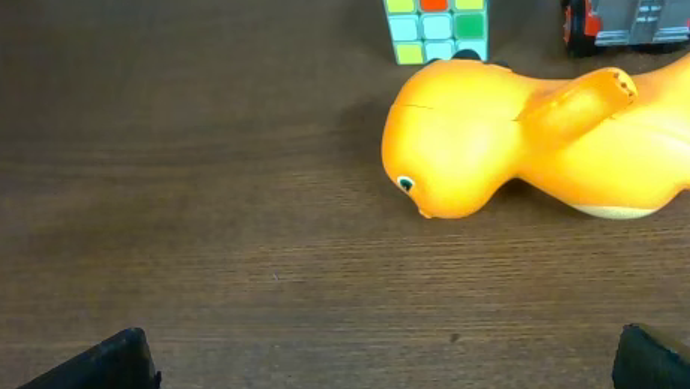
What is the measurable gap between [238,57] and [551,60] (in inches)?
8.36

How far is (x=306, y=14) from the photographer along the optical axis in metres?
0.361

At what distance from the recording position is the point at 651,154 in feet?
0.546

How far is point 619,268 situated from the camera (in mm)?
198

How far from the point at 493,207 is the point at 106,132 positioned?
0.259 meters

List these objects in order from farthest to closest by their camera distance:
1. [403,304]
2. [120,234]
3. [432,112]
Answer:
[120,234], [403,304], [432,112]

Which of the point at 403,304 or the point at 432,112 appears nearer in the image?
the point at 432,112

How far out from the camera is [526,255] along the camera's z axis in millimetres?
213

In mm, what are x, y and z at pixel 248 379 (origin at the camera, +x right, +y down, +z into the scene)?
(-41, 80, 216)

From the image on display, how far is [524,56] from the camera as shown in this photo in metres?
0.282

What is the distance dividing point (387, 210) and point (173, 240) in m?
0.117

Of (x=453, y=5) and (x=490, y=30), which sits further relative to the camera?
(x=490, y=30)

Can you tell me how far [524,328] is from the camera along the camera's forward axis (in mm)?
195

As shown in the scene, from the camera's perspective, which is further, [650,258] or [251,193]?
[251,193]

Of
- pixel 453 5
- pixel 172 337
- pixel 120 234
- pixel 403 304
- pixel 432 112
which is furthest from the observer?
pixel 120 234

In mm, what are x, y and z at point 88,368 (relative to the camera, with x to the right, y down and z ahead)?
(-40, 27, 81)

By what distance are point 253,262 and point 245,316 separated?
28mm

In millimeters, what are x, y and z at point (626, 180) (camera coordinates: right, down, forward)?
(107, -5, 175)

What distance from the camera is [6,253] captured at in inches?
11.66

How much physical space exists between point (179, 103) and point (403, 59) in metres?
0.154

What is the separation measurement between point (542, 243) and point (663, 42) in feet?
0.439

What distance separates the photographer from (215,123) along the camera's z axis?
0.316 metres

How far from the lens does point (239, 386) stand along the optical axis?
0.704 feet
